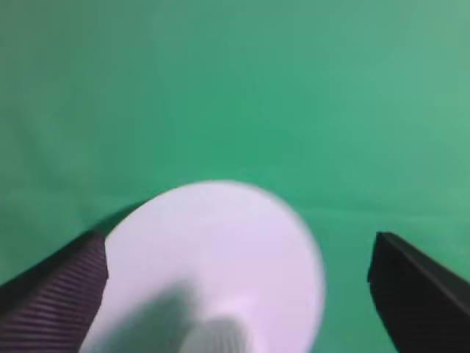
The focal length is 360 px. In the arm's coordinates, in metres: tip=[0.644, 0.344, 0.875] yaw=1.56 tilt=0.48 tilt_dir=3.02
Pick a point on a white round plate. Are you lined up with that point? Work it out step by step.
White round plate: at (224, 238)
Where the gripper would land: (233, 241)
Offset right in the image ≈ -0.004 m
Offset up in the image ≈ 0.001 m
Image right, in the arm's axes = (cos(yaw), sin(yaw)) = (cos(1.56), sin(1.56)) = (0.011, 1.000)
Image up, in the arm's axes = (-sin(yaw), cos(yaw)) = (-1.000, 0.011)
Move = offset right · image right + offset up · image up = -0.004 · (0.011, 1.000) + 0.001 · (-1.000, 0.011) = (-0.001, -0.004) m
Goal = tip + move = (0.644, 0.344) + (-0.001, -0.004) = (0.643, 0.340) m
Length of the move = √((-0.001)² + (-0.004)²) = 0.004 m
Lined up (within 0.02 m)? 0.004 < 0.02, so yes
